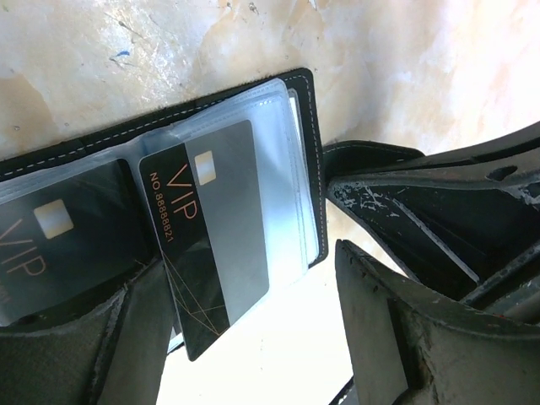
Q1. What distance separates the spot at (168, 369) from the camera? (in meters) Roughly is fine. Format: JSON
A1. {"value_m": 0.17}

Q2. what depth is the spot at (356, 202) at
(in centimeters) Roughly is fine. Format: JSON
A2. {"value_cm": 18}

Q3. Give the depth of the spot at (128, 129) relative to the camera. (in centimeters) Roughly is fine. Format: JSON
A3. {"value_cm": 12}

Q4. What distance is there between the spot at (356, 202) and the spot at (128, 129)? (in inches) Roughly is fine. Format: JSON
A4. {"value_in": 4}

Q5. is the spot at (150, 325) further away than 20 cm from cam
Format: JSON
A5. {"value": false}

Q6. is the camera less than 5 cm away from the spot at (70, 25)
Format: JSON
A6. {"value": false}

